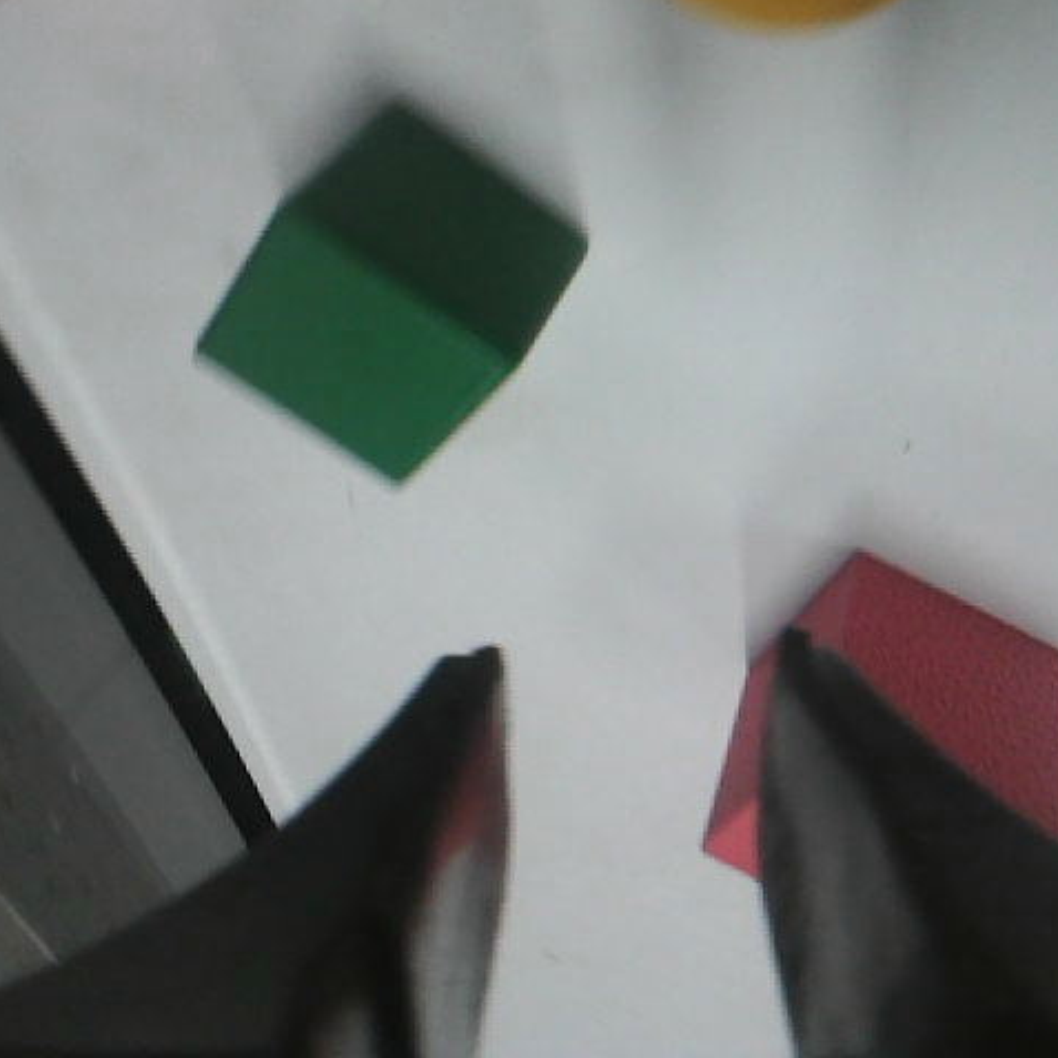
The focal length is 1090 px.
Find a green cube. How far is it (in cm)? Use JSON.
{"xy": [407, 280], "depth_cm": 17.9}
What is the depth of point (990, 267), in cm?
19.7
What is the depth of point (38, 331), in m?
0.28
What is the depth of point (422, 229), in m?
0.19
